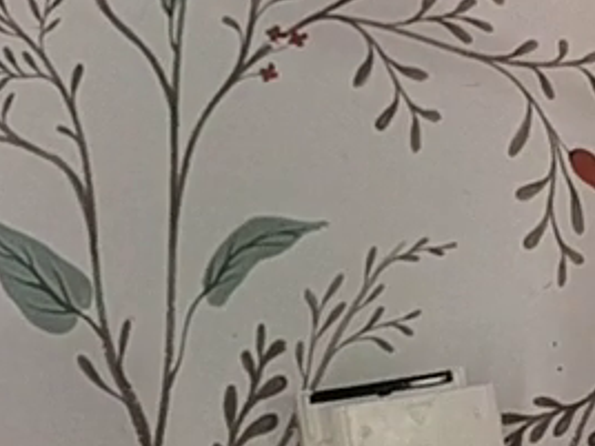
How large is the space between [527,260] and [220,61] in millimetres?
81

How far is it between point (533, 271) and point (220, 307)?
66 mm

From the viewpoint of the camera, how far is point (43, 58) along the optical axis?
0.165 meters

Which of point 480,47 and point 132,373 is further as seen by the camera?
point 480,47

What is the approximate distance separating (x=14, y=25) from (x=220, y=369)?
0.094 m

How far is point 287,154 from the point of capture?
6.35 inches

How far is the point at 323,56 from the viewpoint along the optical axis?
169mm

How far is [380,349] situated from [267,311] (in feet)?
0.078

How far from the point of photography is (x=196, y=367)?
147 mm

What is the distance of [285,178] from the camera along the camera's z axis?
0.524 ft

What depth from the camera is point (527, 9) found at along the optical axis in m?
0.176

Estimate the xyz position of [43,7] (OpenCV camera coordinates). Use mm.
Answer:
(-61, -51, 169)

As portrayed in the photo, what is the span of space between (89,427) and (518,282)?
0.304 feet

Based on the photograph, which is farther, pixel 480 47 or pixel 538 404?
pixel 480 47

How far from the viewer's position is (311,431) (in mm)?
121

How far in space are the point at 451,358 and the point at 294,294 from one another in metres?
0.035

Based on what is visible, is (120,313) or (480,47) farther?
(480,47)

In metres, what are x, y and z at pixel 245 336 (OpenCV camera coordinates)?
(-0.010, 0.022, 0.149)

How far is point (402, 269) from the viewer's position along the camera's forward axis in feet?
0.509

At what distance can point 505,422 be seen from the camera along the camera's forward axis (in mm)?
146

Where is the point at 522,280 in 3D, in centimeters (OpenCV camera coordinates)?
(4.8, 1.2, 15.5)
